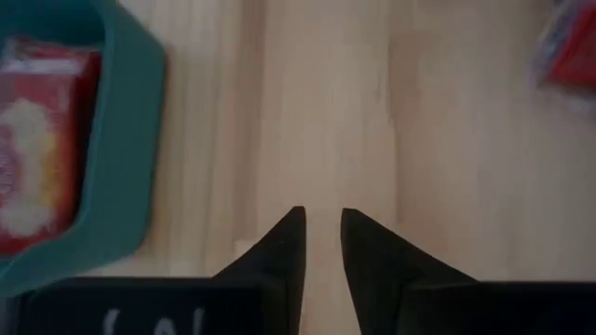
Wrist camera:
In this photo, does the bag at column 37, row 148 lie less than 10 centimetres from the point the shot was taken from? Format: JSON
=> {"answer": false}
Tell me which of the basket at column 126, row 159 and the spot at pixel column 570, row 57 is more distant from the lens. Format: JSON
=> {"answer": "basket at column 126, row 159"}
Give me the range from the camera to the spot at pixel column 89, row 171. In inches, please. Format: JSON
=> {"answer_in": 9.0}
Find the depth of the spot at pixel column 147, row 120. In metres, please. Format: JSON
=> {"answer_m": 0.294}
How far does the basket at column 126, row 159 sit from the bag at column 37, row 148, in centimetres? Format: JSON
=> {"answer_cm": 6.1}
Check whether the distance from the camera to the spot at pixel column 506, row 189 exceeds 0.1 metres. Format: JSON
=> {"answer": true}
